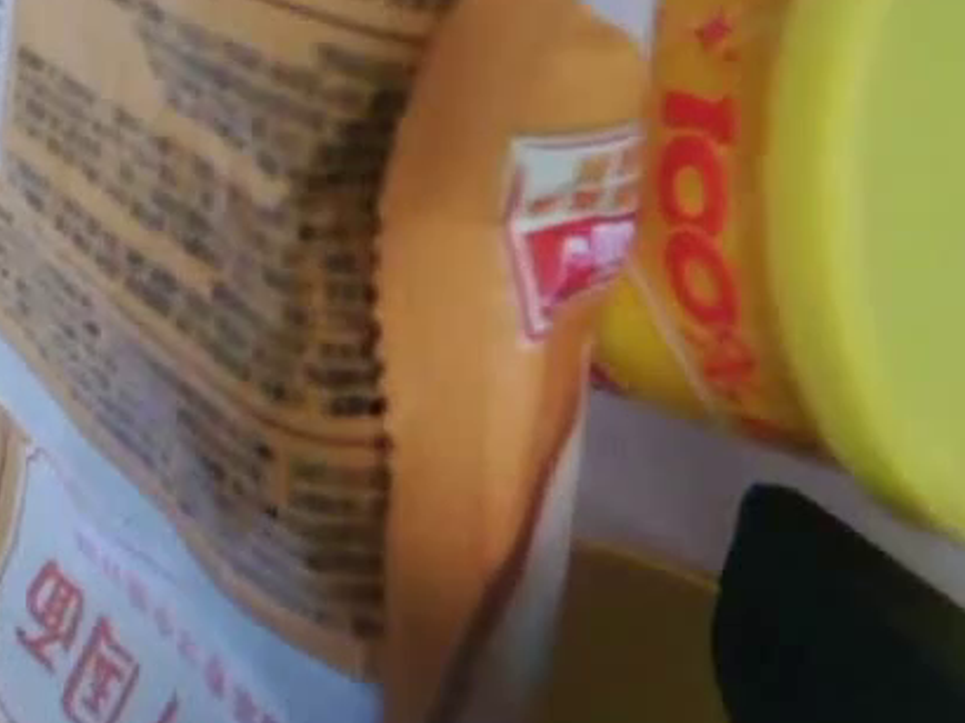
[request] how should u move the fingers to reach the circle bin at <869, 281> (side, height, depth)
Give it in millimeters. No need to be exact. Return JSON. Positive means right and up and forward.
[reply] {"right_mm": 42, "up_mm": 37, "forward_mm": -13}
